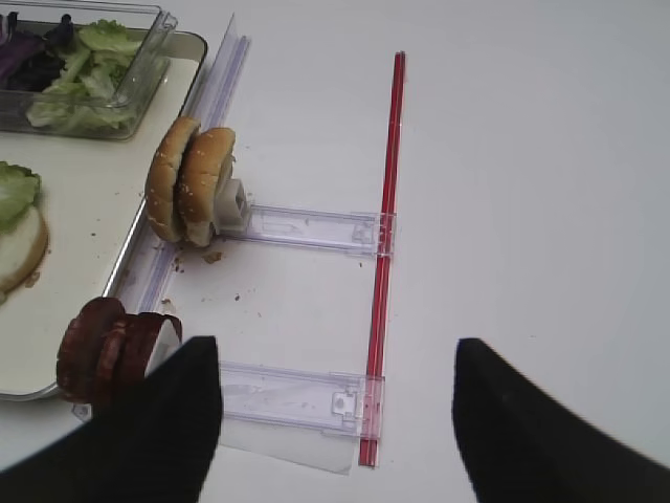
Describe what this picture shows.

A white surface holds clear plastic rails, a red strip and burger-style foods such as buns and leafy greens at the left, with two dark gripper fingers at the bottom.

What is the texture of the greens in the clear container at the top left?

The greens look leafy and ruffled, with crinkled edges.

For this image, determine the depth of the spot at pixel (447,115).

48.0 cm

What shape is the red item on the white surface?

It is a long, thin, straight strip.

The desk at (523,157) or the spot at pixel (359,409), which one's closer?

the spot at pixel (359,409)

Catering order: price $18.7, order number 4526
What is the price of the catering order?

$18.7

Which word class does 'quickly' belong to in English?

Adverb

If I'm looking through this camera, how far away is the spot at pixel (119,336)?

29.0 cm

